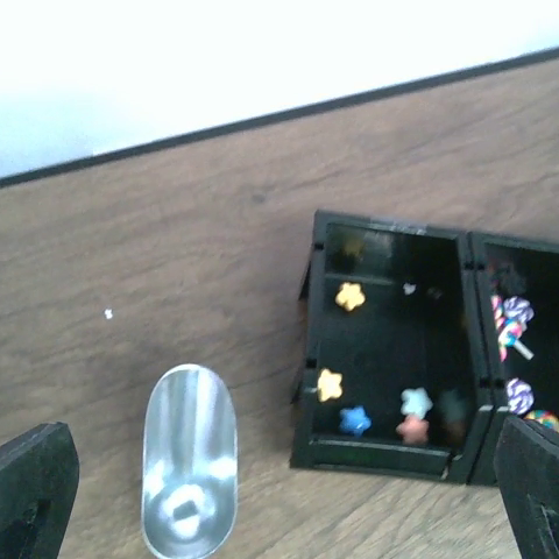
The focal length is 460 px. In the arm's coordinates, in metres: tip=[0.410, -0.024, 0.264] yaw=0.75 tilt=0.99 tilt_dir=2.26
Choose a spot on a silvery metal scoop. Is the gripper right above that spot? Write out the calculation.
Silvery metal scoop: pixel (190, 447)
Where the gripper would land: (255, 526)
Gap right in the picture ≈ -0.044 m
Gap up in the picture ≈ 0.042 m
Picture right, in the arm's axes = (cos(yaw), sin(yaw)) = (cos(0.75), sin(0.75)) = (0.732, 0.682)
Picture up, in the arm's axes = (-sin(yaw), cos(yaw)) = (-0.682, 0.732)
Move = gap right × picture right + gap up × picture up = -0.044 × (0.732, 0.682) + 0.042 × (-0.682, 0.732) = (-0.061, 0.001) m
Goal = tip + move = (0.410, -0.024) + (-0.061, 0.001) = (0.349, -0.023) m
Length of the move = √((-0.061)² + 0.001²) = 0.061 m
Lined up (within 0.02 m)? 0.061 ≥ 0.02, so no
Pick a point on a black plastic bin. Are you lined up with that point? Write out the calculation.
Black plastic bin: pixel (412, 337)
Where the gripper would land: (255, 526)
Gap right in the picture ≈ 0.130 m
Gap up in the picture ≈ 0.143 m
Picture right, in the arm's axes = (cos(yaw), sin(yaw)) = (cos(0.75), sin(0.75)) = (0.732, 0.682)
Picture up, in the arm's axes = (-sin(yaw), cos(yaw)) = (-0.682, 0.732)
Move = gap right × picture right + gap up × picture up = 0.130 × (0.732, 0.682) + 0.143 × (-0.682, 0.732) = (-0.002, 0.193) m
Goal = tip + move = (0.410, -0.024) + (-0.002, 0.193) = (0.408, 0.169) m
Length of the move = √((-0.002)² + 0.193²) = 0.193 m
Lined up (within 0.02 m)? 0.193 ≥ 0.02, so no
